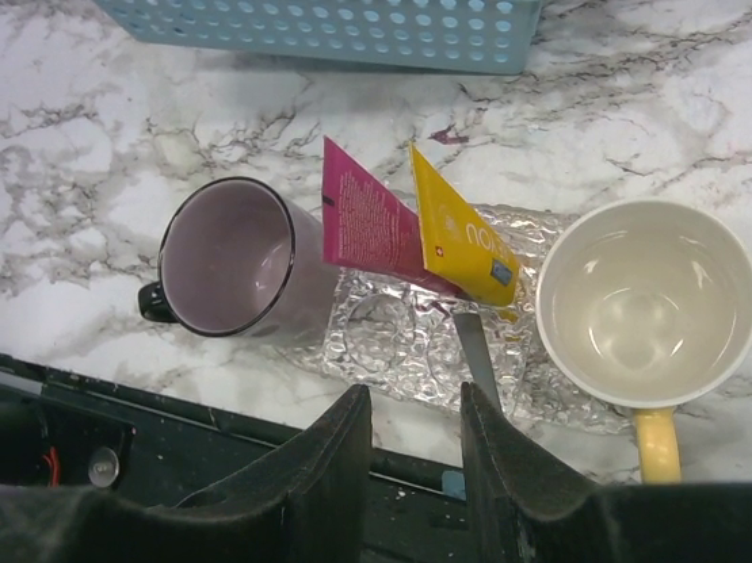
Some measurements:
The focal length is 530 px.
Prompt: For someone standing across from the camera and looking straight back at it, is the cream mug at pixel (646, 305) to the right or left of the yellow toothpaste?
Response: left

Prompt: Should a hand pushing the cream mug toward the gripper rest on its left side, camera's view?
Response: no

